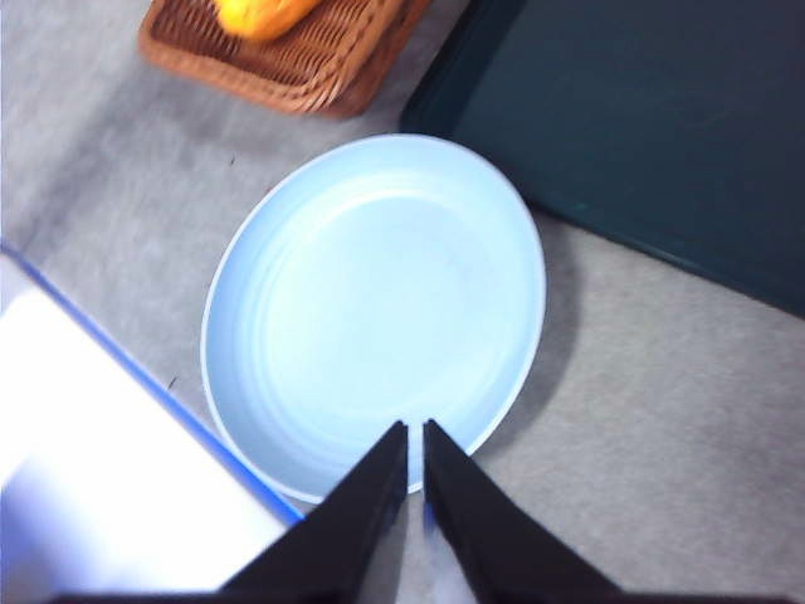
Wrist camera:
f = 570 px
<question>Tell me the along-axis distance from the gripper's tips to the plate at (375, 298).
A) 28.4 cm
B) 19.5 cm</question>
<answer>B</answer>
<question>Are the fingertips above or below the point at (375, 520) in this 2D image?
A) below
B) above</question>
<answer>B</answer>
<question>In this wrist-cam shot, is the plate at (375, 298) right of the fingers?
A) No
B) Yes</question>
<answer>A</answer>
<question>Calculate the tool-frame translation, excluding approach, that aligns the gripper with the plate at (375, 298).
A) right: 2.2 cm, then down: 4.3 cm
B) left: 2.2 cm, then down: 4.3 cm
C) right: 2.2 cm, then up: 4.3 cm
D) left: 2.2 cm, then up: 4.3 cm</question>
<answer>B</answer>
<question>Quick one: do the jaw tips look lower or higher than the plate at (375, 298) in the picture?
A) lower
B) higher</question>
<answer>A</answer>
